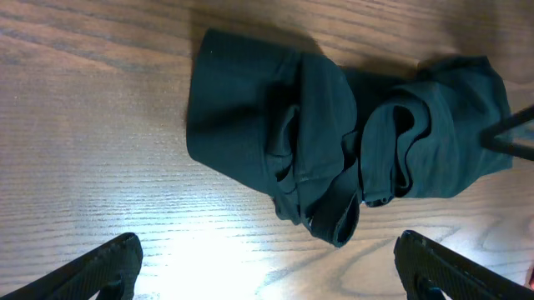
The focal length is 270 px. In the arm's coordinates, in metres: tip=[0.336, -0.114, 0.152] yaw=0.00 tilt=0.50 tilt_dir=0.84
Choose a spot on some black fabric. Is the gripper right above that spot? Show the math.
Black fabric: pixel (336, 137)
Where the gripper would land: (207, 171)
Offset right in the image ≈ 0.091 m
Offset up in the image ≈ 0.033 m
Image right, in the arm's axes = (cos(yaw), sin(yaw)) = (cos(0.00), sin(0.00)) = (1.000, 0.000)
Image up, in the arm's axes = (-sin(yaw), cos(yaw)) = (0.000, 1.000)
Move = offset right · image right + offset up · image up = 0.091 · (1.000, 0.000) + 0.033 · (0.000, 1.000) = (0.091, 0.033) m
New position = tip + move = (0.336, -0.114) + (0.091, 0.033) = (0.427, -0.081) m
Length of the move = √(0.091² + 0.033²) = 0.097 m
Lined up (within 0.02 m)? 0.097 ≥ 0.02, so no
